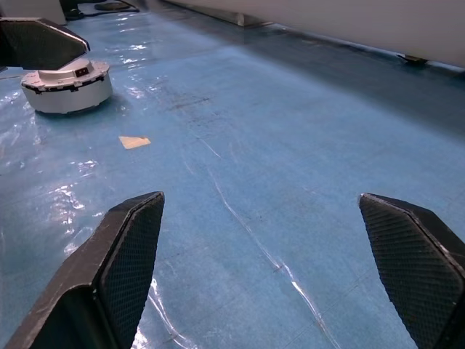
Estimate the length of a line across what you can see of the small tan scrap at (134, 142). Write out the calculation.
Real size ≈ 3.2 cm
Edge pixels: (121, 142), (150, 142)
Apparent size = 150 - 121 = 29 px
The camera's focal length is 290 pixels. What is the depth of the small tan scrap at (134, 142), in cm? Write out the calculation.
Depth = focal length * real size / apparent size = 290 * 3.2 / 29 = 32.0 cm
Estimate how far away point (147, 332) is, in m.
0.154
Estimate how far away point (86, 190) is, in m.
0.246
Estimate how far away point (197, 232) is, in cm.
20.9
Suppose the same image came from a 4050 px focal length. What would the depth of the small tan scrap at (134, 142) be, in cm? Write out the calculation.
Depth = focal length * real size / apparent size = 4050 * 3.2 / 29 = 446.9 cm
